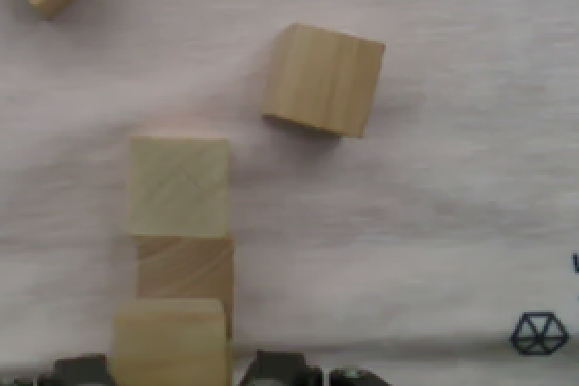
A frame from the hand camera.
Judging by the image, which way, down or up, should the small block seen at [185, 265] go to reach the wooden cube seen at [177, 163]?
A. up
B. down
A. up
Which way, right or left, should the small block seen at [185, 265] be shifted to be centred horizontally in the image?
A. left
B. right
B. right
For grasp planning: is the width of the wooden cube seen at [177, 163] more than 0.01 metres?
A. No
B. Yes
B. Yes
